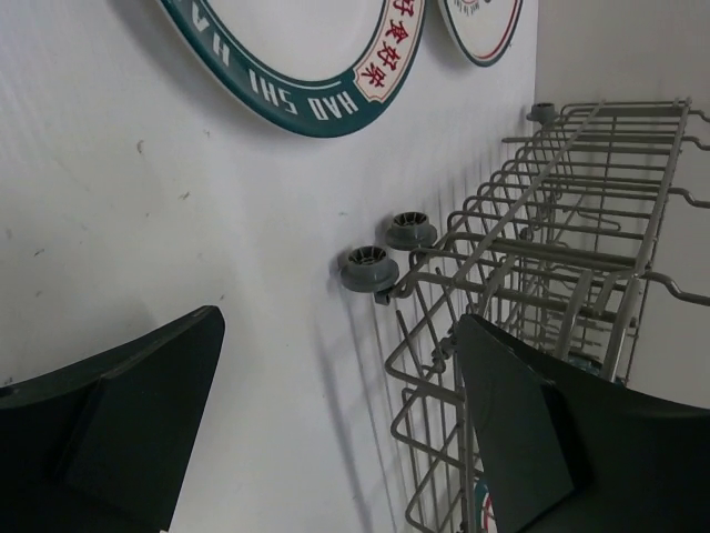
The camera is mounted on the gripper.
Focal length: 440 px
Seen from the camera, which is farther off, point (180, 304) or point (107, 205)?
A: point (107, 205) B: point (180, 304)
B

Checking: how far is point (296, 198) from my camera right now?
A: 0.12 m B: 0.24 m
B

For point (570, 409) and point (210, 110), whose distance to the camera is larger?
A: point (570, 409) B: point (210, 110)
B

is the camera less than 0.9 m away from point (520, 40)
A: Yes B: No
A

